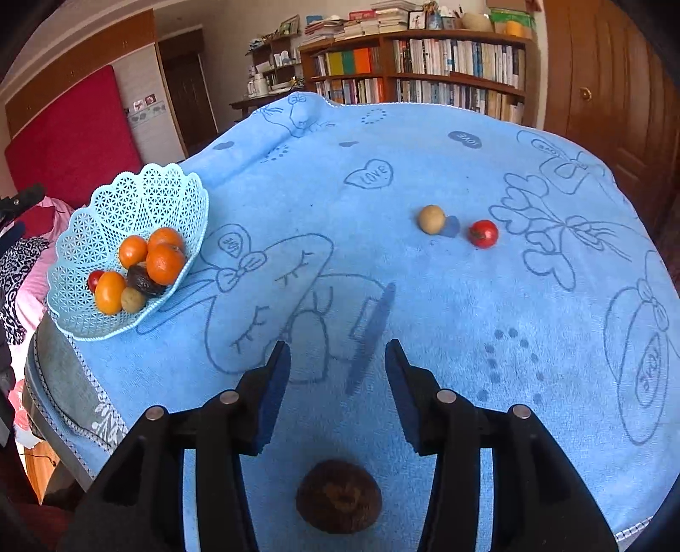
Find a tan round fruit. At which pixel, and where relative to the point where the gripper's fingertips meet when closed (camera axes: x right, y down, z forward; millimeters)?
(431, 218), offset (82, -91, 87)

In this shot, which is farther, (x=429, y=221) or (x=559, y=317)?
(x=429, y=221)

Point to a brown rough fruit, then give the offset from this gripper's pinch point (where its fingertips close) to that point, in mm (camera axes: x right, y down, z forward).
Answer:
(338, 497), offset (-1, 62, -41)

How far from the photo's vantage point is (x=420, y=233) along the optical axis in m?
0.228

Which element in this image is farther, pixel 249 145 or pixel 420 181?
pixel 249 145

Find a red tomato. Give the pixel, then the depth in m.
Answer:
(484, 233), 0.196 m

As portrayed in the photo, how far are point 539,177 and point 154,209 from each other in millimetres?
528

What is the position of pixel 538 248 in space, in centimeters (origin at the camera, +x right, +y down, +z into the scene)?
(19.4, -3.0, 19.7)

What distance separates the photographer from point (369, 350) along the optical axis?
0.156 m

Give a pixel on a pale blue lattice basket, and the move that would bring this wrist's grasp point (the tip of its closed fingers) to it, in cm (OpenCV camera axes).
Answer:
(140, 191), offset (-24.5, -14.6, 11.3)

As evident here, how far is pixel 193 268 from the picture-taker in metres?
0.228

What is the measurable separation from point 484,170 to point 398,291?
25.1 centimetres

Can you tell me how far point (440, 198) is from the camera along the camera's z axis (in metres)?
0.263

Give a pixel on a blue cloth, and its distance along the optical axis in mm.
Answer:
(425, 297), 180 mm

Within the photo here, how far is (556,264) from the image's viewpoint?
18.0 centimetres

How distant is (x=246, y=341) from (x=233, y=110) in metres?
4.725

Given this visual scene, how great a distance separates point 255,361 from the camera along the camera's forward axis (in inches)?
6.23

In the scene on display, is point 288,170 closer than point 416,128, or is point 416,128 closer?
point 288,170

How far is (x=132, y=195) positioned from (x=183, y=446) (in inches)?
12.45

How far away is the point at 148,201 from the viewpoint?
0.250 meters

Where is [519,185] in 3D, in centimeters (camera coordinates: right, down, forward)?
(23.9, -12.5, 26.8)

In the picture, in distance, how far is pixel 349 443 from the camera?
119 mm
